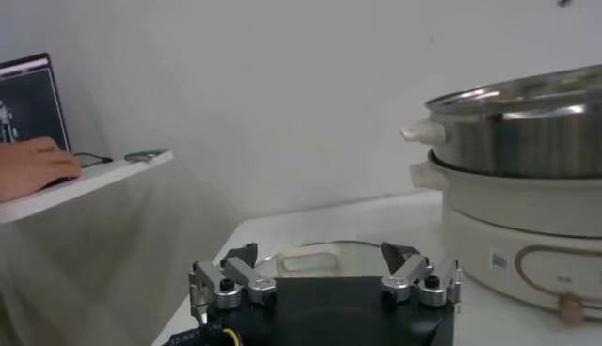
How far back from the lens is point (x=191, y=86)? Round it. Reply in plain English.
Measured from the camera, point (x=191, y=86) is 71 centimeters away.
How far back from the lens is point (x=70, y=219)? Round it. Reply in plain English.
Measured from the camera, point (x=70, y=219) is 83 centimeters away.
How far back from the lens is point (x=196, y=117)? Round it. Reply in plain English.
Measured from the camera, point (x=196, y=117) is 72 centimeters away.
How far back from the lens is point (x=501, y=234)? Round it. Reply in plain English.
Measured from the camera, point (x=501, y=234) is 32 centimeters away.
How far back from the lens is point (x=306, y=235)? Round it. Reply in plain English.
Measured from the camera, point (x=306, y=235) is 62 centimeters away.
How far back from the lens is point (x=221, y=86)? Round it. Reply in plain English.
Measured from the camera, point (x=221, y=86) is 70 centimeters away.
